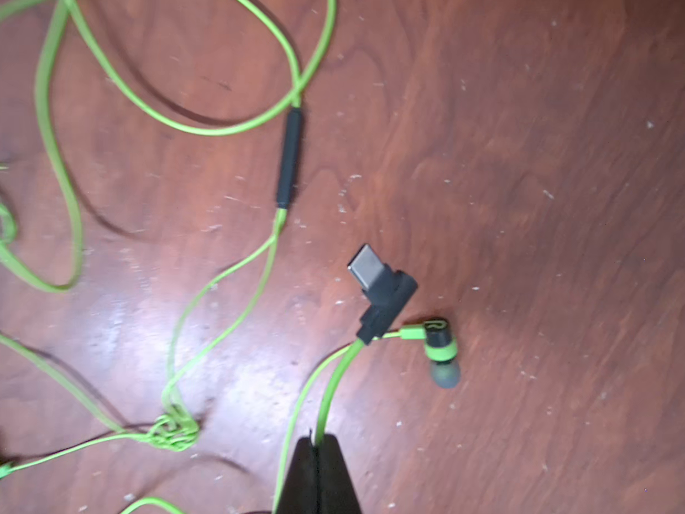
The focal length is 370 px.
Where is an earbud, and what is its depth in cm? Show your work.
Pixel: (432, 332)
Opposite edges: (420, 324), (460, 376)
Span in the image = √((460 − 420)² + (376 − 324)²) = 66 px
Physical span ≈ 2.6 cm
Distance = focal length × physical span ÷ span in the image = 370 × 2.6 ÷ 66 = 14.6 cm
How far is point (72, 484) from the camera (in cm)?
18.3
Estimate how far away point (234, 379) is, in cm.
16.5
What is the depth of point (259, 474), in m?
0.169
